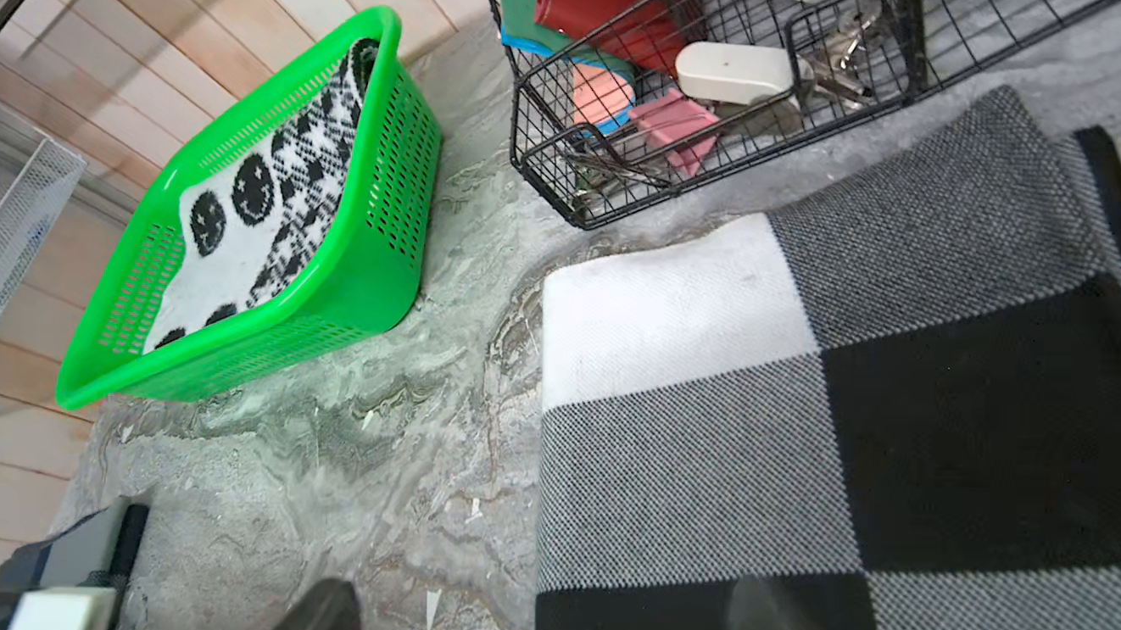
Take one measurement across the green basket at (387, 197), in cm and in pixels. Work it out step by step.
Actual size ≈ 36.7 cm
Opposite edges: (62, 404), (437, 123)
Size in the image = sqrt((437 - 62)^2 + (404 - 123)^2) = 469 px
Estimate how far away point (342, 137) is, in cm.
44.4
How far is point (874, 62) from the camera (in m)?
0.28
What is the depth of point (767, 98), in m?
0.28
